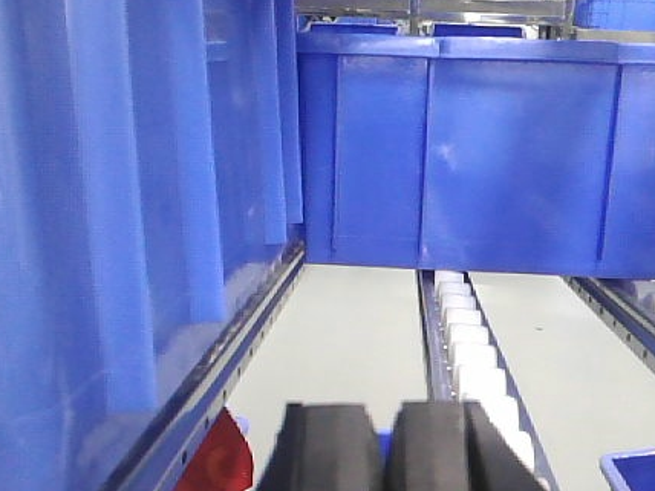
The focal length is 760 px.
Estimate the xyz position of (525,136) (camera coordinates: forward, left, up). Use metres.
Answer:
(0.569, -0.150, 0.083)

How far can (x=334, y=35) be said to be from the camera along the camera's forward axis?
0.53m

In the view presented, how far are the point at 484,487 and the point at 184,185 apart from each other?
0.664ft

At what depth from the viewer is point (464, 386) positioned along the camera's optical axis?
1.503 ft

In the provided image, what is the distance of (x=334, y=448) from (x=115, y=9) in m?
0.14

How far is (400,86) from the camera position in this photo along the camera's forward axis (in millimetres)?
541

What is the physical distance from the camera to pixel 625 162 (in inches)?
21.40

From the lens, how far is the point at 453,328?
0.53 m

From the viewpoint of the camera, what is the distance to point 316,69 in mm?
527

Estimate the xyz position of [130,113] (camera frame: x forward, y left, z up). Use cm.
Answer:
(20.1, 5.1, 3.4)

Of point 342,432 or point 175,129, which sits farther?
point 175,129

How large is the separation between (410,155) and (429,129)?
24 mm

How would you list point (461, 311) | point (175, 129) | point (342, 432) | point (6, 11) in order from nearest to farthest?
point (342, 432) < point (6, 11) < point (175, 129) < point (461, 311)

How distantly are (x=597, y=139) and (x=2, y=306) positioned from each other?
0.47 m

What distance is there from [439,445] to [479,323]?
18.17 inches

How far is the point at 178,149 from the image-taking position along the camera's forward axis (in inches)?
10.52

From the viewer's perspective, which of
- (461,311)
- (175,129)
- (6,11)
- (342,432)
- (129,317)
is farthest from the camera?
(461,311)

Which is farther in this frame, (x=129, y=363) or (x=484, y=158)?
(x=484, y=158)

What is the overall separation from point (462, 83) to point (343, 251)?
153 mm

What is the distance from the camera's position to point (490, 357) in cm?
49.7

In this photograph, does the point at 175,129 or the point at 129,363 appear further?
the point at 175,129

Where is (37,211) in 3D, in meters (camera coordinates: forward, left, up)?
(0.190, 0.070, 0.008)

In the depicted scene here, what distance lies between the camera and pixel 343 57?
524 mm
